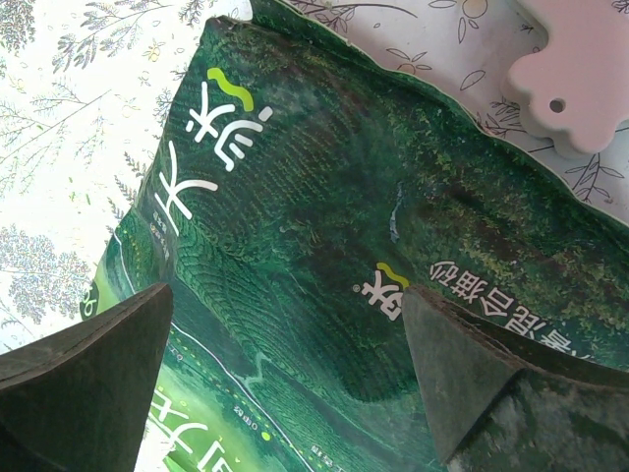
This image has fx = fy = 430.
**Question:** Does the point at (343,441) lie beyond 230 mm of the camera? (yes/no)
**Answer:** No.

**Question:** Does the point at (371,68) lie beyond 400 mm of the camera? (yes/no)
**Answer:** No.

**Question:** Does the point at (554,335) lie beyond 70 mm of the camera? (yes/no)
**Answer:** Yes.

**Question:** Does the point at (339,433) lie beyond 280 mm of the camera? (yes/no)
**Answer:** No.

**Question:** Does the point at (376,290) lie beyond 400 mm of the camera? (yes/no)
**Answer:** No.

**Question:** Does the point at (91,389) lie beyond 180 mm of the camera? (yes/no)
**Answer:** No.

